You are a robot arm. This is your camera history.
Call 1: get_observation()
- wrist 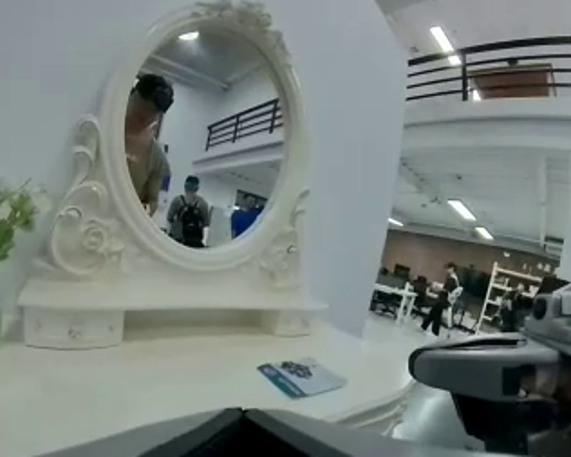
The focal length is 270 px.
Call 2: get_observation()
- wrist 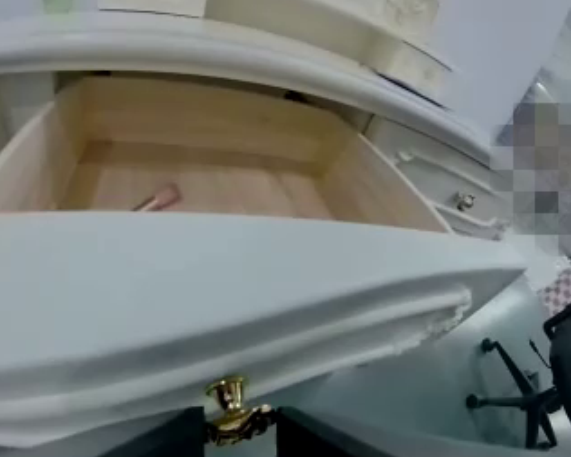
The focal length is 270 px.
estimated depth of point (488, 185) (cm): 42.4
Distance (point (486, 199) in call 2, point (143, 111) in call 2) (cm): 54.4
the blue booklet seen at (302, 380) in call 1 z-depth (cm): 46.7
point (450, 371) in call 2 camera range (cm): 103.4
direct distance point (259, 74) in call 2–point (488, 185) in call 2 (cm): 41.2
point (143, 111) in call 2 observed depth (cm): 28.2
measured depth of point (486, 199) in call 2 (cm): 44.8
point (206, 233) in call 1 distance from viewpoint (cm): 68.9
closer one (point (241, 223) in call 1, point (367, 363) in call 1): point (367, 363) in call 1
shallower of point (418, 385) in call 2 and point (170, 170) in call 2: point (170, 170) in call 2
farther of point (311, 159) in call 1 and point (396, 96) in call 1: point (396, 96) in call 1
